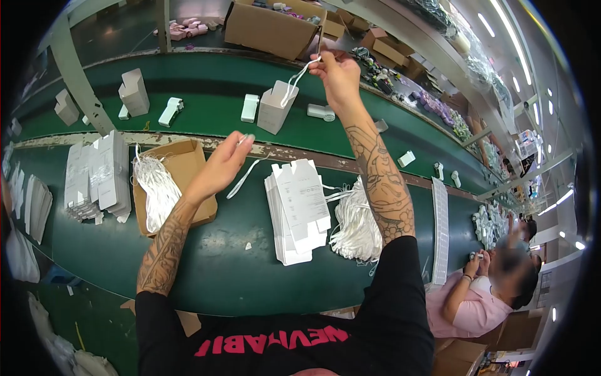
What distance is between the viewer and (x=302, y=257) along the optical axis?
37.6 cm

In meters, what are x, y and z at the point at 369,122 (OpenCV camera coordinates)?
(0.123, -0.116, 0.289)

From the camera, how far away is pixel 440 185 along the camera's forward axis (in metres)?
0.73

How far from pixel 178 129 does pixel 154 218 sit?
10.44 inches

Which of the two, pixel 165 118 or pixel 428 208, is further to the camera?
pixel 428 208

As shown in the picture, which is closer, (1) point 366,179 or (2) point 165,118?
(1) point 366,179

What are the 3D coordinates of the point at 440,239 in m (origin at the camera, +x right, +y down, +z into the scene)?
(0.607, 0.195, 0.623)

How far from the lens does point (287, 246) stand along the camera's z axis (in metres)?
0.37

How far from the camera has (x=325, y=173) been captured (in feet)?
1.79

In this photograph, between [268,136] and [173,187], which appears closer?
[173,187]

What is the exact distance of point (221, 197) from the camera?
0.43 metres

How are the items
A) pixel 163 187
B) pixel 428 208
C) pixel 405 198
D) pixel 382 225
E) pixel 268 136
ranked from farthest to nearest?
pixel 428 208 → pixel 268 136 → pixel 163 187 → pixel 382 225 → pixel 405 198

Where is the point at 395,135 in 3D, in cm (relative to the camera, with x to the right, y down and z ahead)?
(42.8, -24.1, 71.7)

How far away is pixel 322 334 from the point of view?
0.829 feet

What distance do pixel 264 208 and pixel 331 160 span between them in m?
0.25

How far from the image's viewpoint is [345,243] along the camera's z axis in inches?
18.70

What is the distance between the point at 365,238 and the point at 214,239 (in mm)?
369

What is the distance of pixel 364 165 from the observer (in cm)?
31.2

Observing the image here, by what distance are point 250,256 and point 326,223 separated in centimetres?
18.8

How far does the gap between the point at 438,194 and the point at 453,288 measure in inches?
21.35

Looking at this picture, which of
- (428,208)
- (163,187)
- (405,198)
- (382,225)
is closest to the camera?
(405,198)

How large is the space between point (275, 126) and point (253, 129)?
0.07 meters

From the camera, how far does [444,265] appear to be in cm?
59.6
